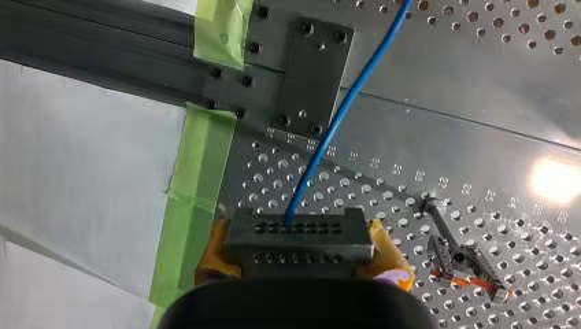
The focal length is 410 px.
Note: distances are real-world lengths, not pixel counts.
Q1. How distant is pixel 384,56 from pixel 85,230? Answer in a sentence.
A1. They're about 13.9 inches apart.

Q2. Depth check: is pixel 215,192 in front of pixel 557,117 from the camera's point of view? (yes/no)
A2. No.

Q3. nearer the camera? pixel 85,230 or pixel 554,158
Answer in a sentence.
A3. Pixel 554,158 is closest.

